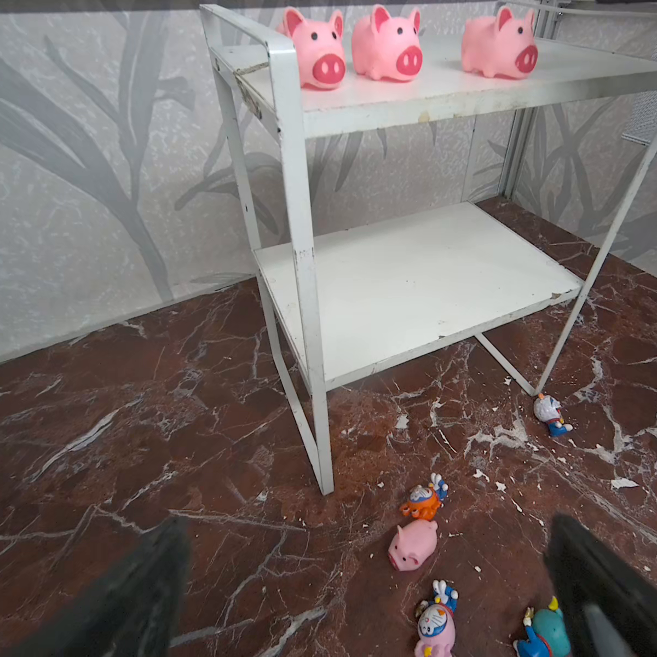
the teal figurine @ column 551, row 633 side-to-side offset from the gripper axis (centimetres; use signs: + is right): 14
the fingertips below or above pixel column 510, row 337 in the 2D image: below
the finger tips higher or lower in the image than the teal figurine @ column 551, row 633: higher
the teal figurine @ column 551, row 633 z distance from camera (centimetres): 29
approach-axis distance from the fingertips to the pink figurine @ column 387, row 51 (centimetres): 17
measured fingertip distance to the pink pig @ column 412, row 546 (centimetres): 27
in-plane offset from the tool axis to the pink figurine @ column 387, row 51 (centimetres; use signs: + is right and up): (1, 12)
